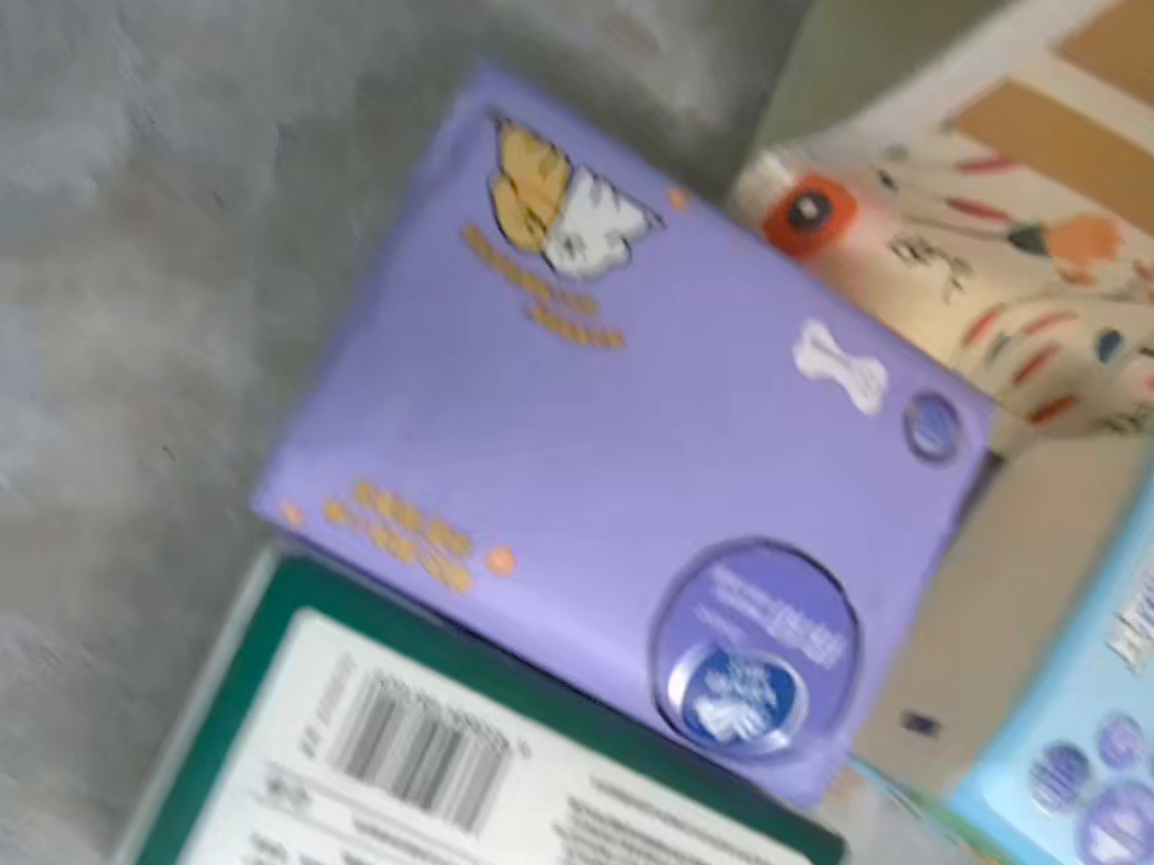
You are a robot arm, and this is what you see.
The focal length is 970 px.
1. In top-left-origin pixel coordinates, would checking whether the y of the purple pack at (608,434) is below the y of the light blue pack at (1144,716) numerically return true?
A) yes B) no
A)
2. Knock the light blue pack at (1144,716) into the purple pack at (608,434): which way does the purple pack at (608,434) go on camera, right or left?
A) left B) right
A)
